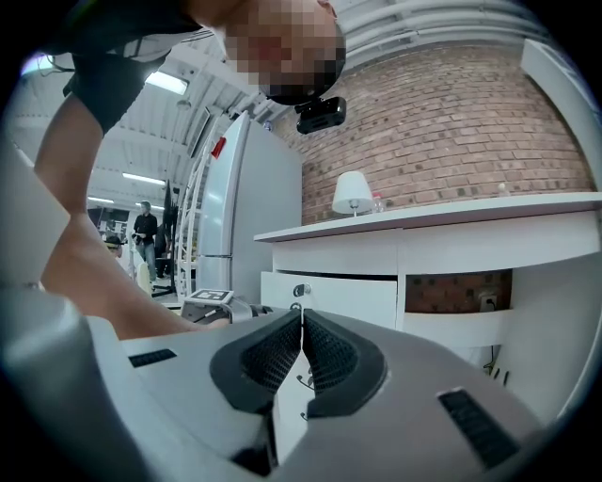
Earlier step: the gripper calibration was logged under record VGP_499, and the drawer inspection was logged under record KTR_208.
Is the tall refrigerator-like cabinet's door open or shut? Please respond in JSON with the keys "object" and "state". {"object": "tall refrigerator-like cabinet door", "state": "shut"}
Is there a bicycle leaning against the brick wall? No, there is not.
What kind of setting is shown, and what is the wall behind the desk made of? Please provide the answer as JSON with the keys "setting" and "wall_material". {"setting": "indoor workspace", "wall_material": "brick"}
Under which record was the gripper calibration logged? Record VGP_499
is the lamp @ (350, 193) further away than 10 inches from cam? Yes
